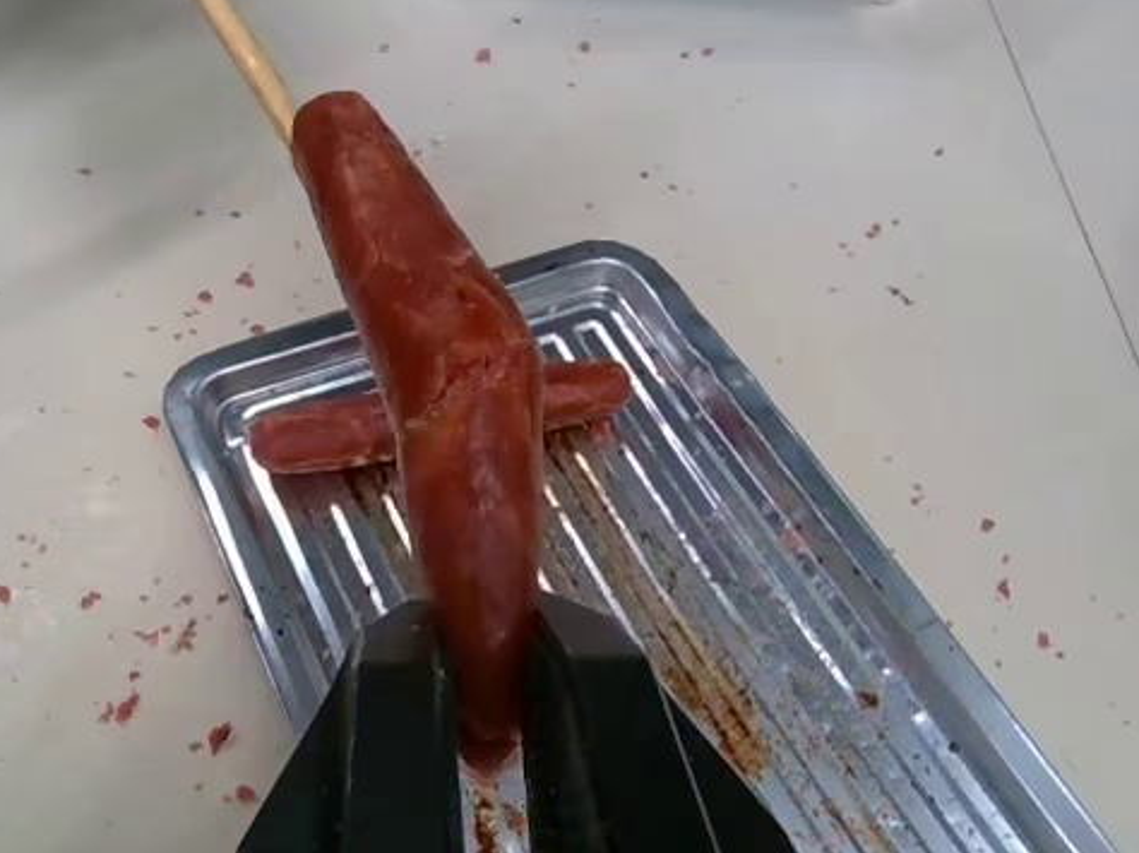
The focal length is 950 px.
How much jaw opening does the sausage at pixel (450, 342) require? I need it in meters. Use a full sentence.
To fit around the sausage at pixel (450, 342), the fingers should spread 0.016 m.
